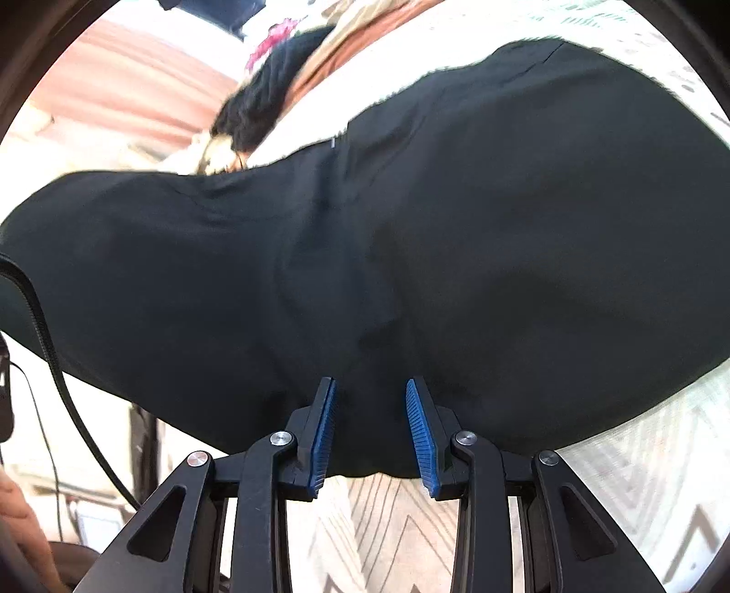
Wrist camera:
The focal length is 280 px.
> Looking at this photo, what's the depth of the spot at pixel (370, 468)? Tell me briefly.
About 15.5cm from the camera.
> How far from the camera would you say the spot at pixel (509, 155) is? Tell me briefly.
Approximately 13.4cm.
> So which is further, the spot at pixel (587, 219) or the spot at pixel (169, 141)? Tell me briefly.
The spot at pixel (169, 141), it's more distant.
> Find the difference in distance from the camera, the spot at pixel (152, 444) versus the spot at pixel (418, 488). Tell me briefly.
By about 25.7cm.
> Depth reading at the spot at pixel (518, 293)? Tell me briefly.
Roughly 12.2cm from the viewpoint.
> Compute the norm of the vector from the spot at pixel (169, 141) to the spot at pixel (418, 488). Tell me briefly.
It comes to 184.2cm.
> The spot at pixel (509, 155) is how far from the spot at pixel (587, 219)? Tell me briefly.
It's about 6.0cm.
